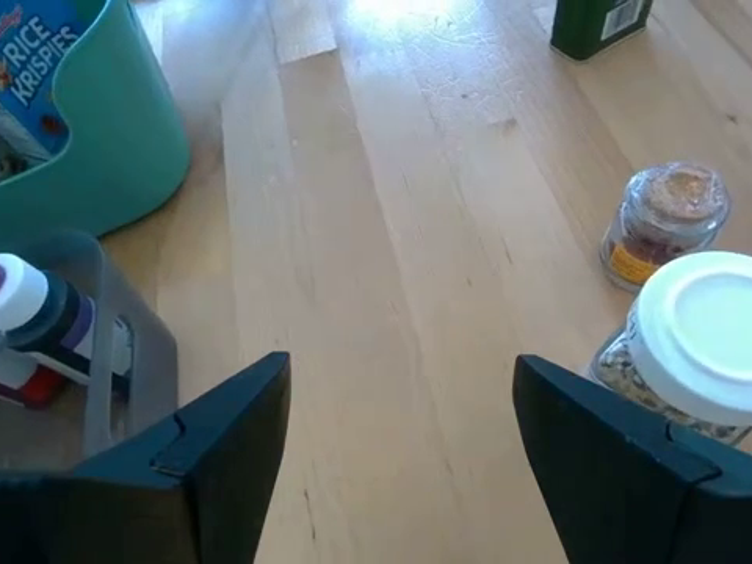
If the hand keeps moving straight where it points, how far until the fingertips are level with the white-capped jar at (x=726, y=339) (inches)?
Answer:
around 0.7 in
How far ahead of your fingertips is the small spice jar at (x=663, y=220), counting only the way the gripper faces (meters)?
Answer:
around 0.107 m
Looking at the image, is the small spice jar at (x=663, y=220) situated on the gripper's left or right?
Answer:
right
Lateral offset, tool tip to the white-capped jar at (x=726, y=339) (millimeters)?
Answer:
right: 83 mm
